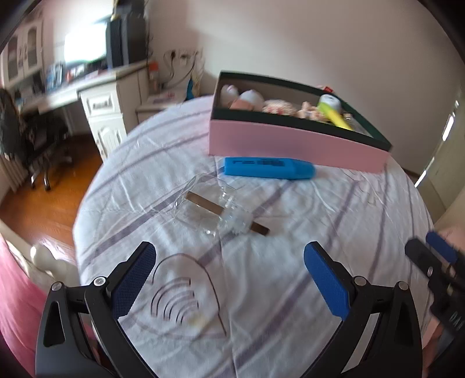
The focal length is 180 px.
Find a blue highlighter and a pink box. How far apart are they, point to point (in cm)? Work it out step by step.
Blue highlighter: pixel (269, 168), depth ≈ 17.9 cm
Pink box: pixel (291, 145), depth ≈ 19.7 cm
Offset in the image plane ≈ 4.4 cm
Depth offset = 19.7 − 17.9 = 1.8 cm
Straight-line distance = √(offset in the image plane² + depth offset²) = √(4.4² + 1.8²) = 4.8 cm
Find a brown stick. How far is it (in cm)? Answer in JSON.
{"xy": [216, 210], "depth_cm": 13.6}
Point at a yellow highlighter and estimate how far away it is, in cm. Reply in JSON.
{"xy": [337, 118], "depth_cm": 22.0}
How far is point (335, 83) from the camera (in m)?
1.087
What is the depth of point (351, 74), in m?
0.989
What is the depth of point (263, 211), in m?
0.155
